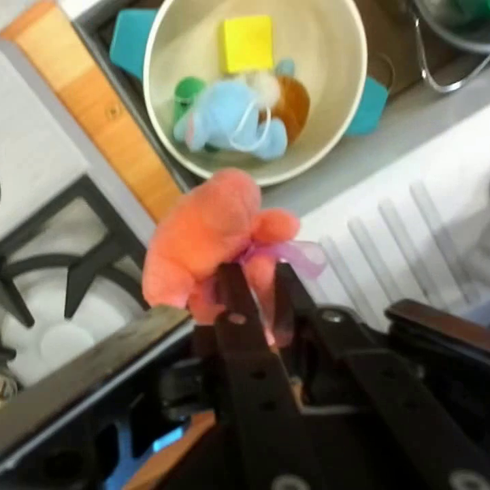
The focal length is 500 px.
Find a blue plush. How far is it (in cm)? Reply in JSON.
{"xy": [231, 112], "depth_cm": 26.6}
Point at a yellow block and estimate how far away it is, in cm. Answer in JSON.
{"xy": [248, 43], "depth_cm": 29.7}
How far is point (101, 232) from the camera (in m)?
0.256
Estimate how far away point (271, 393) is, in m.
0.095
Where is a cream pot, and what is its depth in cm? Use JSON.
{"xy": [323, 41], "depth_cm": 30.5}
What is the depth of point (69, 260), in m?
0.251
